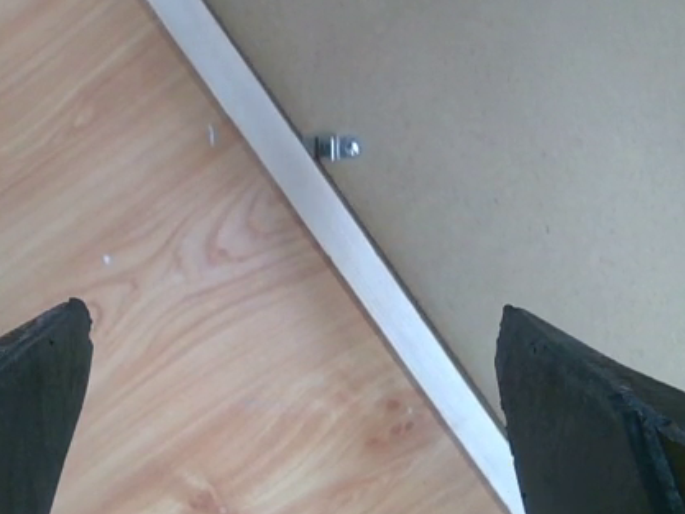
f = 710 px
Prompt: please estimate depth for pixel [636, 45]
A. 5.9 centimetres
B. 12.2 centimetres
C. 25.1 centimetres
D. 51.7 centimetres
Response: C.

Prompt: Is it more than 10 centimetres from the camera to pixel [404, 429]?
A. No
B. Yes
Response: B.

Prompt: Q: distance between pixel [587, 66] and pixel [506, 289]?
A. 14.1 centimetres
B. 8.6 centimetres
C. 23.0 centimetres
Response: B.

